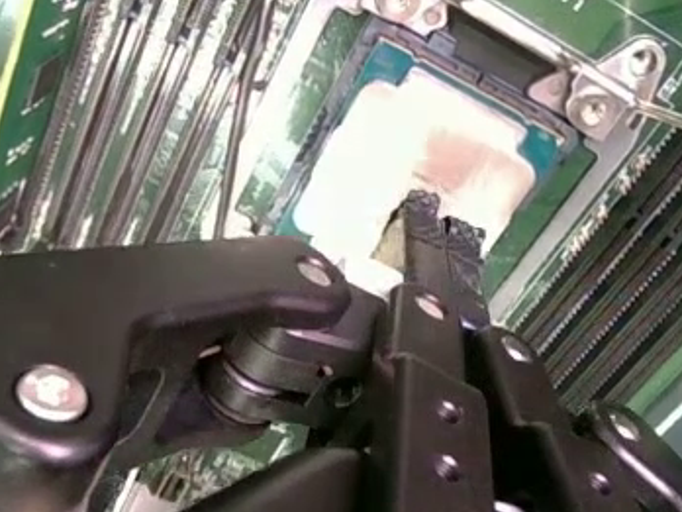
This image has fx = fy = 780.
What's the camera depth reading for the chip seen at <416, 157>?
Options: 0.089 meters | 0.166 meters | 0.311 meters
=> 0.166 meters
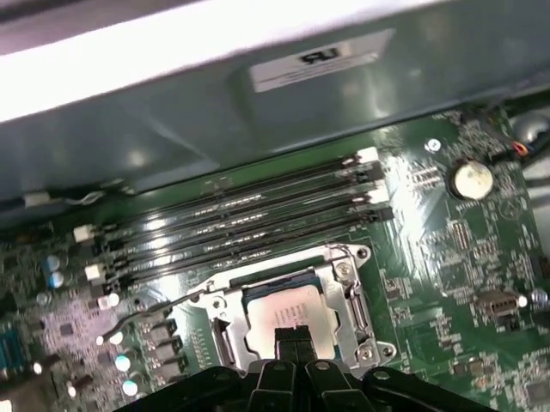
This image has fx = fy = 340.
What's the camera depth reading for the point at <106, 208>?
Options: 0.186 meters | 0.408 meters | 1.960 meters | 0.894 meters
=> 0.186 meters
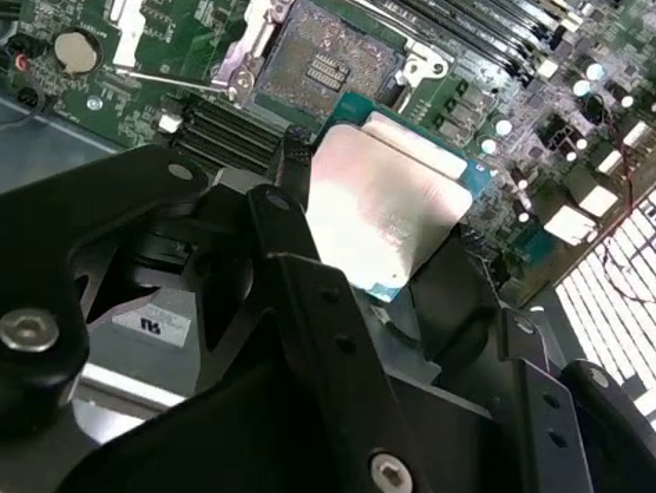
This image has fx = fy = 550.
What's the camera depth reading for the cpu cover seen at <265, 25>?
Options: 0.853 meters | 0.468 meters | 1.556 meters | 0.257 meters
=> 0.257 meters
